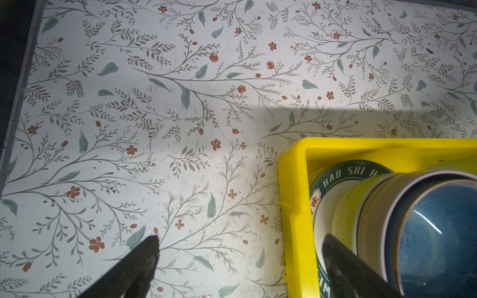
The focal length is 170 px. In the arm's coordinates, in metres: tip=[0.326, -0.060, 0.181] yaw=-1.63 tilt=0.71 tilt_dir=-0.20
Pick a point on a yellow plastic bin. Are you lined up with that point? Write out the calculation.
Yellow plastic bin: pixel (313, 147)
Going straight down, the gripper lands at: (223, 211)
Gap right in the picture ≈ 0.098 m
Gap up in the picture ≈ 0.073 m
Picture right, in the arm's axes = (cos(yaw), sin(yaw)) = (cos(-1.63), sin(-1.63)) = (-0.059, -0.998)
Picture up, in the arm's axes = (-sin(yaw), cos(yaw)) = (0.998, -0.059)
Move = gap right × picture right + gap up × picture up = 0.098 × (-0.059, -0.998) + 0.073 × (0.998, -0.059) = (0.067, -0.102) m
Goal = tip + move = (0.326, -0.060) + (0.067, -0.102) = (0.393, -0.162) m
Distance to move = √(0.067² + (-0.102)²) = 0.122 m
Lined up (within 0.02 m)? 0.122 ≥ 0.02, so no
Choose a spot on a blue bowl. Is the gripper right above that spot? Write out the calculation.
Blue bowl: pixel (431, 253)
Going straight down, the gripper lands at: (223, 211)
Gap right in the picture ≈ 0.238 m
Gap up in the picture ≈ -0.040 m
Picture right, in the arm's axes = (cos(yaw), sin(yaw)) = (cos(-1.63), sin(-1.63)) = (-0.059, -0.998)
Picture up, in the arm's axes = (-sin(yaw), cos(yaw)) = (0.998, -0.059)
Move = gap right × picture right + gap up × picture up = 0.238 × (-0.059, -0.998) + (-0.040) × (0.998, -0.059) = (-0.054, -0.235) m
Goal = tip + move = (0.326, -0.060) + (-0.054, -0.235) = (0.272, -0.295) m
Distance to move = √((-0.054)² + (-0.235)²) = 0.241 m
Lined up (within 0.02 m)? 0.241 ≥ 0.02, so no
